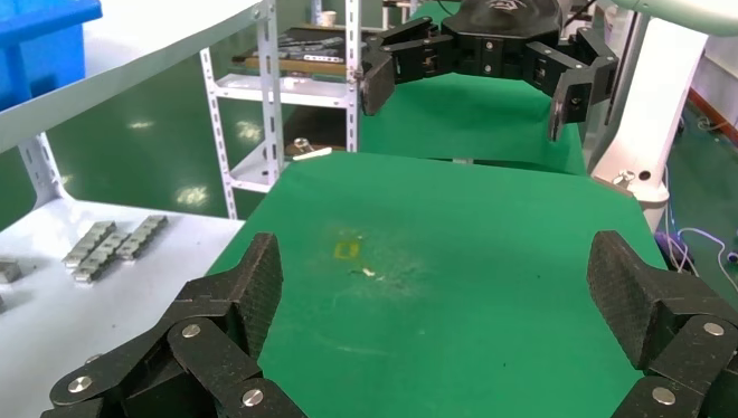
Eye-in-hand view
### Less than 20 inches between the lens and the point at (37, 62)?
yes

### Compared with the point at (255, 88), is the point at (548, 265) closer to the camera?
yes

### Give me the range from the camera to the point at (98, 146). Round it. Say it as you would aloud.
ninety-eight inches

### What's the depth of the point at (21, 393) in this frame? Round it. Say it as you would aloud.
twenty-two inches

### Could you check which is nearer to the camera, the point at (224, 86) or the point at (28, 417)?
the point at (28, 417)

